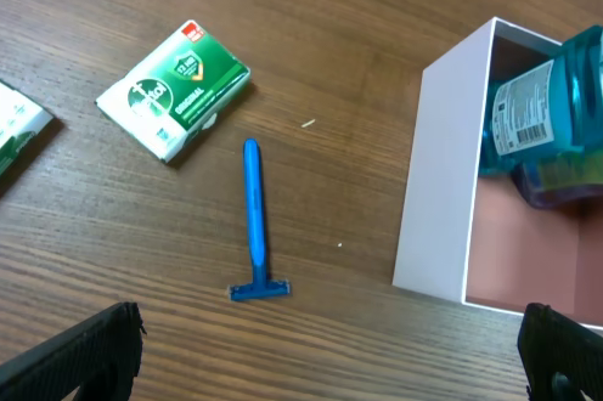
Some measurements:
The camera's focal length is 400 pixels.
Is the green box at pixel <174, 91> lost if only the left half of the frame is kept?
no
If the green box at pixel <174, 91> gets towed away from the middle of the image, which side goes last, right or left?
right
